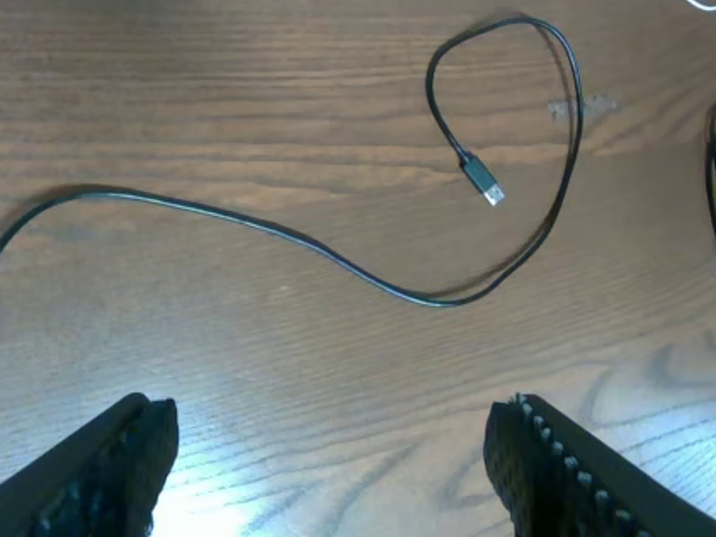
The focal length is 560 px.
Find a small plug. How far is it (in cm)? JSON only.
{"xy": [475, 170], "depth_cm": 42.5}
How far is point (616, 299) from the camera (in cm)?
47.7
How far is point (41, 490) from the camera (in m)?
0.06
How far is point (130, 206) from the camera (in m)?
0.33
